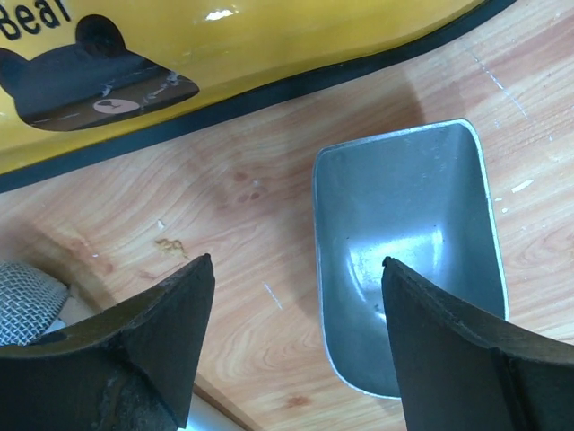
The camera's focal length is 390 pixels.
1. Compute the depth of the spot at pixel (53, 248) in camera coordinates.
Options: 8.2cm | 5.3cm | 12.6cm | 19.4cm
19.4cm
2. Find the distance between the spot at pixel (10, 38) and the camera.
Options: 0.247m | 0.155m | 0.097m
0.097m
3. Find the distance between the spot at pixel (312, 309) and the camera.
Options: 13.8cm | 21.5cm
21.5cm
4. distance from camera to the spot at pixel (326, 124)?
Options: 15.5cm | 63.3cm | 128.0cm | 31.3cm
15.5cm
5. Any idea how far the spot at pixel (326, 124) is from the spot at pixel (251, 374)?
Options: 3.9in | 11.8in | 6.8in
6.8in
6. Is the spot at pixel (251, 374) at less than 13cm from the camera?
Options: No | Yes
No
